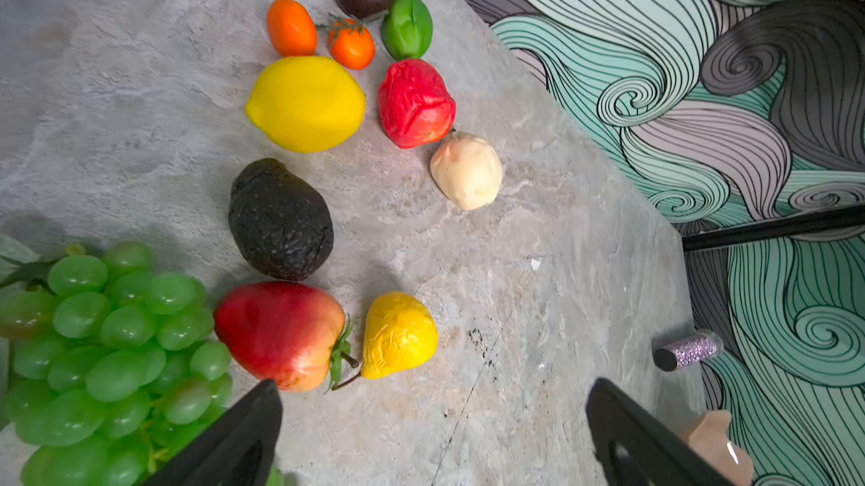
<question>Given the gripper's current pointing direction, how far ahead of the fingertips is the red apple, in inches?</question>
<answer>Roughly 8.9 in ahead of the tips.</answer>
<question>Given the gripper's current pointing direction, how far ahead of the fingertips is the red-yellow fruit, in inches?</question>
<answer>Roughly 2.8 in ahead of the tips.</answer>
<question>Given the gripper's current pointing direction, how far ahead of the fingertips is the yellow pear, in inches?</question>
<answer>Roughly 4.0 in ahead of the tips.</answer>
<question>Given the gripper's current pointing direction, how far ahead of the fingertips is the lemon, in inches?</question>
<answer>Roughly 6.4 in ahead of the tips.</answer>
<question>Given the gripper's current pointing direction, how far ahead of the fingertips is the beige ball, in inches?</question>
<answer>Roughly 8.7 in ahead of the tips.</answer>
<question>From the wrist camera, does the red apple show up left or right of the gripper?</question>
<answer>Left, that's it.</answer>
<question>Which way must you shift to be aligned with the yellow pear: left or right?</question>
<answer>Left, I think.</answer>
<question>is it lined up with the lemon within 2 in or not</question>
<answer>nope</answer>
